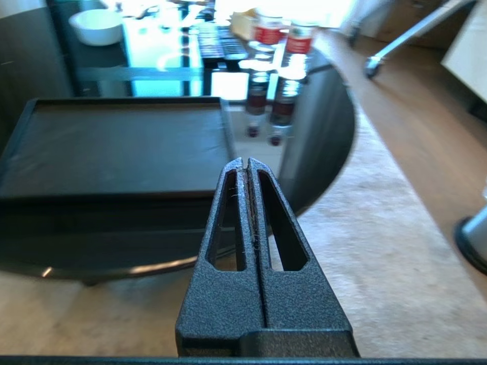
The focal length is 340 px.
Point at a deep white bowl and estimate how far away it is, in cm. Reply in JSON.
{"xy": [96, 24], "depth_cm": 79.7}
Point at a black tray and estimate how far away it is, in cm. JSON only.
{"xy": [96, 148], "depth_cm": 49.7}
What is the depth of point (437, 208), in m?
1.11
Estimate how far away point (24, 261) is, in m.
0.36
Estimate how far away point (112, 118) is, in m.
0.55
